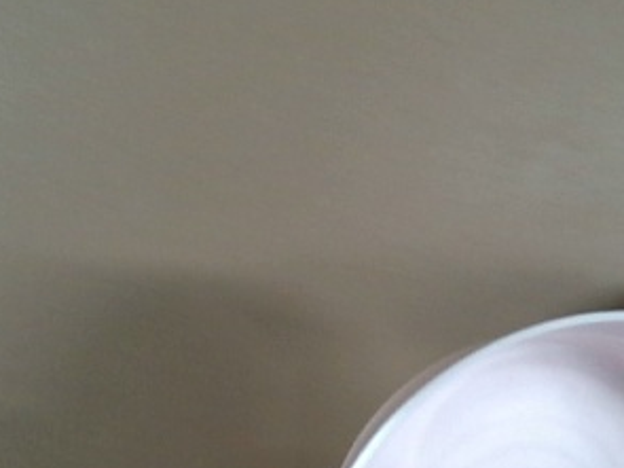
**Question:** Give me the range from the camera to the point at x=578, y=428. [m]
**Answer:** 0.185 m

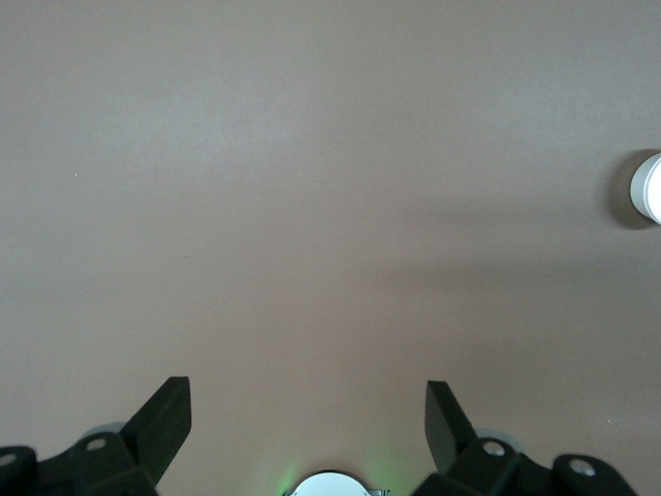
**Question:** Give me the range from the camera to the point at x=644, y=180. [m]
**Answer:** 0.555 m

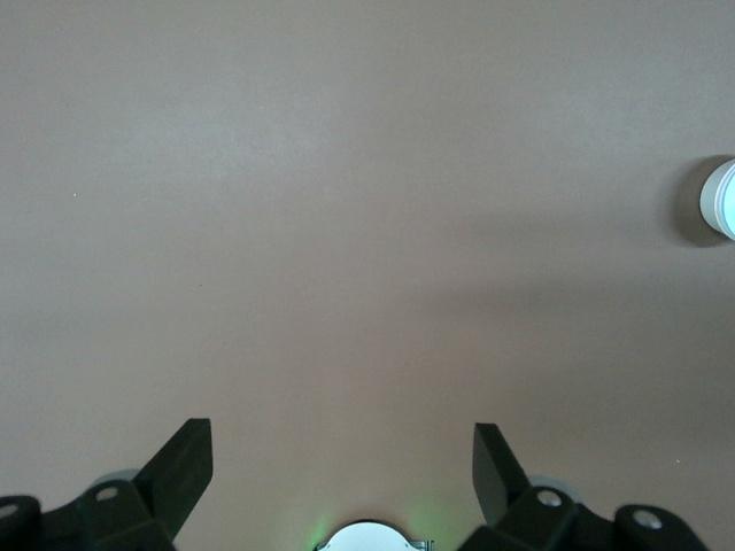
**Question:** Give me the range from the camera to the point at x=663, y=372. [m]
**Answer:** 0.642 m

